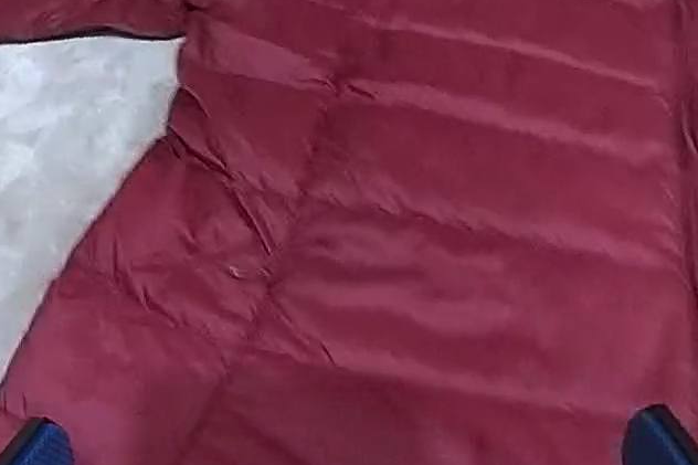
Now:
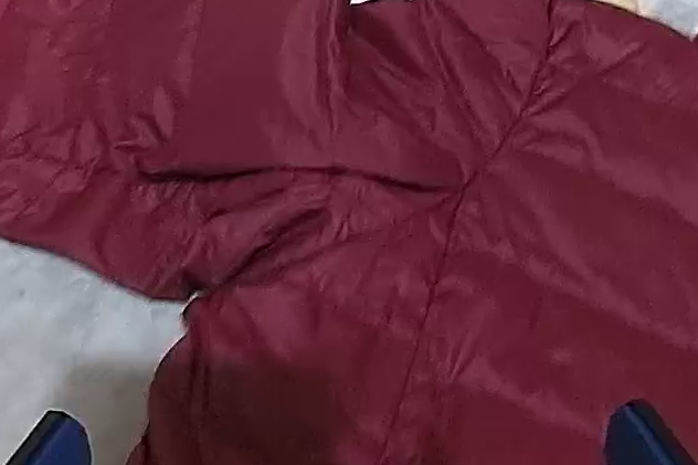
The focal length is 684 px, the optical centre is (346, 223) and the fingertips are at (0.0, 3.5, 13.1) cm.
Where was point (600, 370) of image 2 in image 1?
[491, 8]
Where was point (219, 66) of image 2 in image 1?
out of view
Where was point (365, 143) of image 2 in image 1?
out of view
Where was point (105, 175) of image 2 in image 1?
out of view
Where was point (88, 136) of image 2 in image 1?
out of view
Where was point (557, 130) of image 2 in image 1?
out of view
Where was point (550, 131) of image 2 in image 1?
out of view
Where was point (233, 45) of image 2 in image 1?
out of view
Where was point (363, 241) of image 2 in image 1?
out of view
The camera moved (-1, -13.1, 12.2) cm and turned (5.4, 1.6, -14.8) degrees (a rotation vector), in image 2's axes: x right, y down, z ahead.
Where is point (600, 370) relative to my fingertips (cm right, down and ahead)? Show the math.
Same point in image 1: (491, 8)
Lens distortion: too large to triangulate
Depth by eye ≈ 27.3 cm
Right of the camera ≈ 10.8 cm
Down from the camera ≈ 6.2 cm
From the fingertips = (right, down, depth) - fingertips = (10.8, 6.2, 27.3) - (0.0, 3.5, 13.1) = (10.8, 2.7, 14.2) cm
Would the fingertips close on that exact spot? no
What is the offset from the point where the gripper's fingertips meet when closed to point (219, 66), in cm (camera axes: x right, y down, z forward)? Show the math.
Same point in image 1: out of view, so can't triangulate
Depth by eye ≈ 31.3 cm
Right of the camera ≈ -6.0 cm
Down from the camera ≈ -7.4 cm
From the fingertips = (right, down, depth) - fingertips = (-6.0, -7.4, 31.3) - (0.0, 3.5, 13.1) = (-6.0, -10.9, 18.2) cm
Would the fingertips close on that exact spot? no
